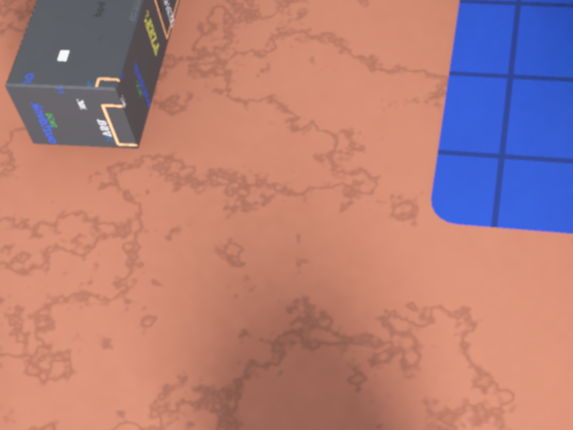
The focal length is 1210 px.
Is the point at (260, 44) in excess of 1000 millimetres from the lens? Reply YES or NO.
NO.
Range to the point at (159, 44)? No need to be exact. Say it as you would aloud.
Five hundred eleven millimetres.
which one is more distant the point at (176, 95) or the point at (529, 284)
The point at (176, 95).
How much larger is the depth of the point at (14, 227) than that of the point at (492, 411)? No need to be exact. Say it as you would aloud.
Seventy millimetres.
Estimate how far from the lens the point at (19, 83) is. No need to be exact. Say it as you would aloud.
Four hundred sixty-nine millimetres.
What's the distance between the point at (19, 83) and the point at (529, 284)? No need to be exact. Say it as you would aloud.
Two hundred nine millimetres.
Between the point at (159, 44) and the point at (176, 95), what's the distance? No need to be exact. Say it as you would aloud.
Twenty-four millimetres.
